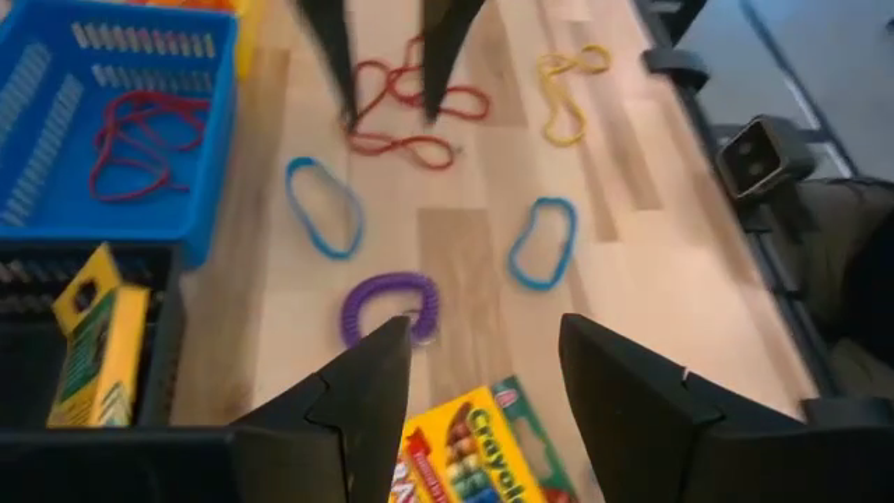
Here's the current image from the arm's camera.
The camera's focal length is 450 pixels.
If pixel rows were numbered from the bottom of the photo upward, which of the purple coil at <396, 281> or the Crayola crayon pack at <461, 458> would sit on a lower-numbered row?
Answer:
the Crayola crayon pack
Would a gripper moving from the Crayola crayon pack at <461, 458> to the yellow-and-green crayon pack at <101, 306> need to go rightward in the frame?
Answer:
no
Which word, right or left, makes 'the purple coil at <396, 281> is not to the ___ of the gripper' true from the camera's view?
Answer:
right
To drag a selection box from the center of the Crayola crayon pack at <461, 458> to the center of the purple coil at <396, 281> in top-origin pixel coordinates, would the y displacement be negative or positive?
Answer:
negative
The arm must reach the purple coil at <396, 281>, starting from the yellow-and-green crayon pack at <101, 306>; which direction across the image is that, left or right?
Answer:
right
